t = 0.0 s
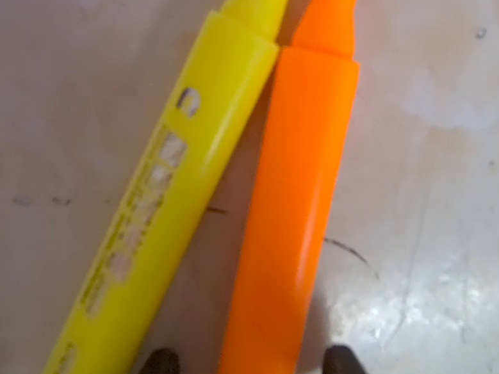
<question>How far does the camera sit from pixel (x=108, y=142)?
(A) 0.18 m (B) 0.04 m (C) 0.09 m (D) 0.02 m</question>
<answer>C</answer>
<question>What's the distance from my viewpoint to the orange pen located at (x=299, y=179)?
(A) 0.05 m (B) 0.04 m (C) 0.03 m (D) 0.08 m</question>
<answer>D</answer>
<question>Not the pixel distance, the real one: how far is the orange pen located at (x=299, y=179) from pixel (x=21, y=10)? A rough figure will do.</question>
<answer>0.06 m</answer>
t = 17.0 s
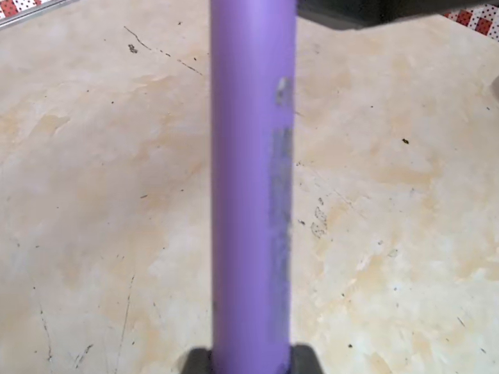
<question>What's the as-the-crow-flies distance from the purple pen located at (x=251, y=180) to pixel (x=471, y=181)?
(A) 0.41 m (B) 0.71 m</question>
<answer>A</answer>
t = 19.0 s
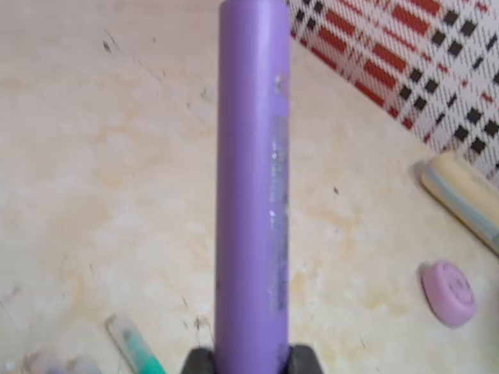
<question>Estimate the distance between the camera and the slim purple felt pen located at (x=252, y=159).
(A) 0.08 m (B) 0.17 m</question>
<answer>A</answer>
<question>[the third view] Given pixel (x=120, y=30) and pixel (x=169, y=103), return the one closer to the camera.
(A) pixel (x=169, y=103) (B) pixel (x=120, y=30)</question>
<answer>A</answer>
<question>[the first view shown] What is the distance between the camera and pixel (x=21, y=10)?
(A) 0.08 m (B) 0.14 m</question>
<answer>A</answer>
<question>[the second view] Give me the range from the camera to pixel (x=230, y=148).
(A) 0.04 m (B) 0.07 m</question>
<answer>B</answer>
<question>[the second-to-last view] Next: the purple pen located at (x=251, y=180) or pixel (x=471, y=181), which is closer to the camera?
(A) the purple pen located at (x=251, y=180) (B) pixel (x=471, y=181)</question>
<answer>A</answer>
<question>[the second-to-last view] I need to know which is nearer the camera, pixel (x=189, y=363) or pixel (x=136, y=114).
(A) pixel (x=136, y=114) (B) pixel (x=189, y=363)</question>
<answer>B</answer>
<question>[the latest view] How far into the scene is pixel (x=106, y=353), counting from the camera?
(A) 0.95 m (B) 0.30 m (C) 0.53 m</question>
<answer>B</answer>
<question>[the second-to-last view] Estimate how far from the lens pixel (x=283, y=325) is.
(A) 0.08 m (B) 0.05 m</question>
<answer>A</answer>
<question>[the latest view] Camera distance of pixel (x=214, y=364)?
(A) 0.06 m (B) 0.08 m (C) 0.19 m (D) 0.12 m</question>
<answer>B</answer>
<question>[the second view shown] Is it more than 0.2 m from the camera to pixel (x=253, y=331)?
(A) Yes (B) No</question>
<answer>B</answer>
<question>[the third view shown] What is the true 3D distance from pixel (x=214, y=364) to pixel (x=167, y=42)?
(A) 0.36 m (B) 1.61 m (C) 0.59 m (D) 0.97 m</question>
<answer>C</answer>
